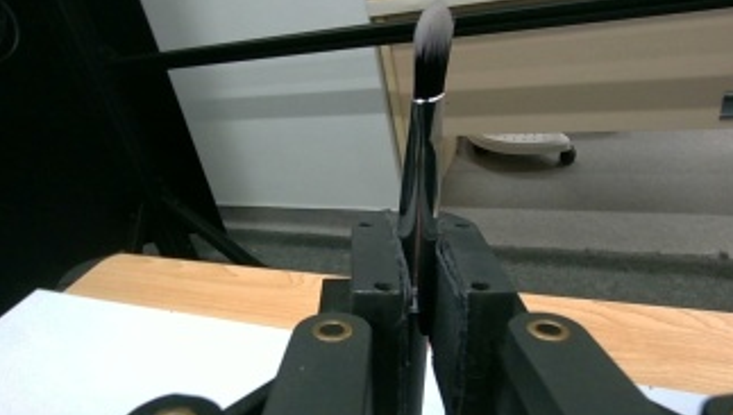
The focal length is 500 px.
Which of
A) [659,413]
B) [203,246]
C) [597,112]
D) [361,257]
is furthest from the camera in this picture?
[203,246]

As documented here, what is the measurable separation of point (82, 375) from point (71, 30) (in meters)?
1.184

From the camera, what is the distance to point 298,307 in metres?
0.466

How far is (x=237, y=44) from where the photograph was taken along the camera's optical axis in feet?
3.740

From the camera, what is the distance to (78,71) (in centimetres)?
136.2

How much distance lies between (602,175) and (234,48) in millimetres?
1271

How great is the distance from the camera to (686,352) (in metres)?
0.342

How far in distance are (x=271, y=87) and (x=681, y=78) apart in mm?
1094

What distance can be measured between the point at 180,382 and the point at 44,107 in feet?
4.155

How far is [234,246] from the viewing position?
1592mm

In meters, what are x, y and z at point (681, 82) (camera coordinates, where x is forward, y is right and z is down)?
(1.151, 0.735, -0.291)

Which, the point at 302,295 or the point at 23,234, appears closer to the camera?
the point at 302,295

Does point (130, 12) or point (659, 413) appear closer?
point (659, 413)

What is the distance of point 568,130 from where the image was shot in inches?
51.81

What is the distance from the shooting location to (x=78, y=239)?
144.3cm

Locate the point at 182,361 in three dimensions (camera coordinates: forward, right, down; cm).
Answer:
(40.6, -15.3, 12.9)

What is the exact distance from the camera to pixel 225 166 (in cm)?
174.8
